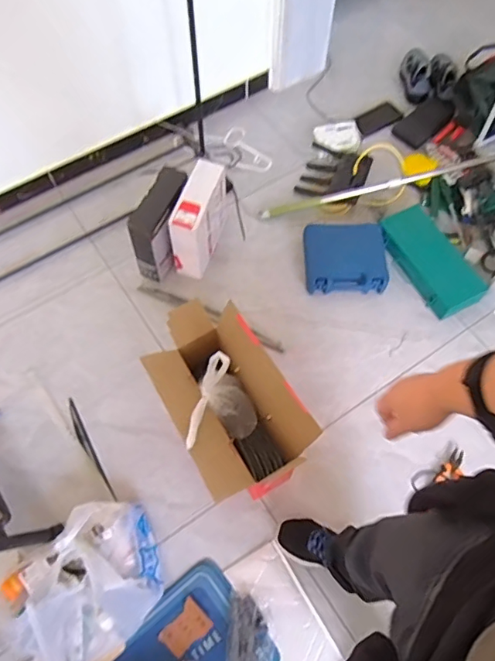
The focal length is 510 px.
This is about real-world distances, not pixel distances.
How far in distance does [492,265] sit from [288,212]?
26.33 inches

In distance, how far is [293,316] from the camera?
4.973ft

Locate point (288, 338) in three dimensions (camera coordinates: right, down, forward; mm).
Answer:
(120, 24, 1495)

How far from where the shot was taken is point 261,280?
5.094 feet

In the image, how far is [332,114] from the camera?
190.8 centimetres

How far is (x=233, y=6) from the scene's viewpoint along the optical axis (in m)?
1.670

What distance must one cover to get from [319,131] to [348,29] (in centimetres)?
55.9

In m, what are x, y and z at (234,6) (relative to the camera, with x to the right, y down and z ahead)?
(-0.042, -1.067, 1.670)

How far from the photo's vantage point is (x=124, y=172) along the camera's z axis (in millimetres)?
1773

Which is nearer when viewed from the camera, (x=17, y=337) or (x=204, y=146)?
(x=17, y=337)

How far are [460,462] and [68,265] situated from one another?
50.80 inches

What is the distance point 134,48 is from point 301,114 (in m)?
0.632

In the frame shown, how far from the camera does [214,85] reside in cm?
183.0

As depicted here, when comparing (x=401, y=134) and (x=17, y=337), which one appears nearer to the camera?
(x=17, y=337)

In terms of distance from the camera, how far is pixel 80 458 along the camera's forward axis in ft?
4.386

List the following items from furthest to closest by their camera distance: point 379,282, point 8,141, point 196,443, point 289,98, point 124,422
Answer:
point 289,98
point 8,141
point 379,282
point 124,422
point 196,443

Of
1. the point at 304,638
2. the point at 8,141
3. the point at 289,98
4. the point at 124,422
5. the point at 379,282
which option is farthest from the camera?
the point at 289,98

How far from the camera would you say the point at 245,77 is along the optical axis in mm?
1848

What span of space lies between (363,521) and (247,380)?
481 millimetres

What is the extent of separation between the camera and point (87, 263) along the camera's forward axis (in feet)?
5.301

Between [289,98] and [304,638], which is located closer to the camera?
[304,638]

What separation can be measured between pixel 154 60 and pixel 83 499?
1.299 m

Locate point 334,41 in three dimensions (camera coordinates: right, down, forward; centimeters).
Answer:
(34.0, -112.9, 198.0)
